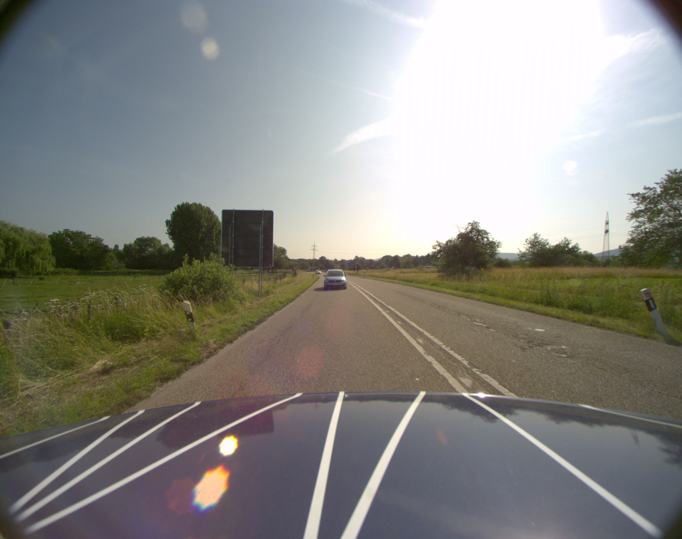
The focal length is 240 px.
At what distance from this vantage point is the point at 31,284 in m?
42.1

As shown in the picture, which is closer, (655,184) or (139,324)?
(139,324)

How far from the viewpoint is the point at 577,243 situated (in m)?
55.7

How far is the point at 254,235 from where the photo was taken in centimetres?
1429

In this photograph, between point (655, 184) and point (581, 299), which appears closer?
point (581, 299)

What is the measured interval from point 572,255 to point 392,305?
60165 mm

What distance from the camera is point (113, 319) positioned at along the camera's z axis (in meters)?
5.80

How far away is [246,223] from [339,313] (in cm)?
893

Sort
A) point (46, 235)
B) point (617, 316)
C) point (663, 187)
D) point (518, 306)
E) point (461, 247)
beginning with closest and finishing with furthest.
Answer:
point (617, 316), point (518, 306), point (461, 247), point (663, 187), point (46, 235)

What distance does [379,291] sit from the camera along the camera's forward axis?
16930mm

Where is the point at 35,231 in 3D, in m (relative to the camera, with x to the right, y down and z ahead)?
(-74.66, -9.96, 58.31)

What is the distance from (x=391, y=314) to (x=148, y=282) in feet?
217

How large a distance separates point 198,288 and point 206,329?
2.62 meters

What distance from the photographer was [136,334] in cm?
571

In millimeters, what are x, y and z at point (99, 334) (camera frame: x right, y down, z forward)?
(-5668, 1456, 5590)

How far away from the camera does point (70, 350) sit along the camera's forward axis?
437cm

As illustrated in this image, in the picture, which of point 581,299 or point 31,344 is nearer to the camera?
point 31,344

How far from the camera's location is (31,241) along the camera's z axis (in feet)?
184

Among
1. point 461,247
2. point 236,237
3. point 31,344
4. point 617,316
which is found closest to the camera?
point 31,344

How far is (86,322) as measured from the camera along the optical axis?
16.8 feet

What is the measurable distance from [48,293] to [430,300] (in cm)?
4749

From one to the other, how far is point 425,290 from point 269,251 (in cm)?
1062

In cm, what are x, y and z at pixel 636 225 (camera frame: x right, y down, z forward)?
(4571, -719, 3719)
